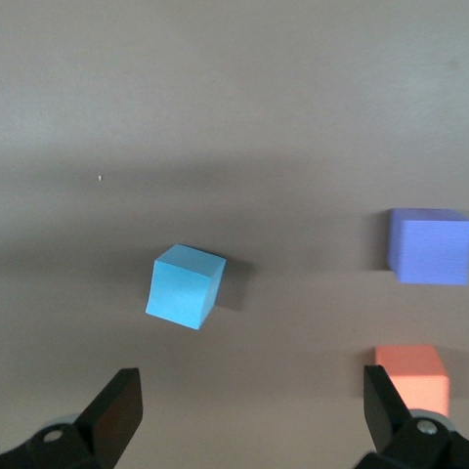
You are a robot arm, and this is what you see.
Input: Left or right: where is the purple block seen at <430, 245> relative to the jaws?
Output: right
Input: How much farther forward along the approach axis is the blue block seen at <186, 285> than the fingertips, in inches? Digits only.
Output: 8.3
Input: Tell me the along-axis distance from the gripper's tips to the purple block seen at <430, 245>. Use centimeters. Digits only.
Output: 17.7
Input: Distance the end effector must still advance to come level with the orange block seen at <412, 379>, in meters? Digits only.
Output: 0.200
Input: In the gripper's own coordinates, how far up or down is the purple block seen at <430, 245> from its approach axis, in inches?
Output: 1.2 up
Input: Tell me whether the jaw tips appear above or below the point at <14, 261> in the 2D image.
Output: Below
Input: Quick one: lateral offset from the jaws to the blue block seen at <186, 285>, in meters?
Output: 0.078 left
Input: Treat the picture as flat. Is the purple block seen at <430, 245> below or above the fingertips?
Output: Above
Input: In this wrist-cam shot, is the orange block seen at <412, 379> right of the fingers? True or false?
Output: True
